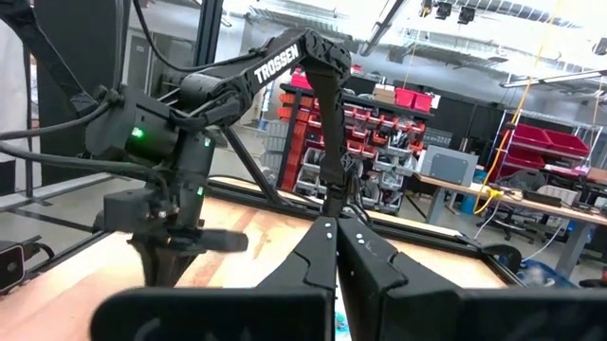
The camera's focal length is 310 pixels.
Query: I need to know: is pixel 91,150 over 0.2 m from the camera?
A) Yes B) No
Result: A
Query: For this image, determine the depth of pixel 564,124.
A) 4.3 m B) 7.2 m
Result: A
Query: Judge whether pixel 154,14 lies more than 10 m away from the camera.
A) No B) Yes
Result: A
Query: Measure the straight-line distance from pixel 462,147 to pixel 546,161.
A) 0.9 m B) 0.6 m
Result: A
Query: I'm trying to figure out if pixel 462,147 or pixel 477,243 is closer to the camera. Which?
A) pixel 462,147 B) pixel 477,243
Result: B
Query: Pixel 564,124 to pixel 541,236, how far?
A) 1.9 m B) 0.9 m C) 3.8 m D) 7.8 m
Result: A
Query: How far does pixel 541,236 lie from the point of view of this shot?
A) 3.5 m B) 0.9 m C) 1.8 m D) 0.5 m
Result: A
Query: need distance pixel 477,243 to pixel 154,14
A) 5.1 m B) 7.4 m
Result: A
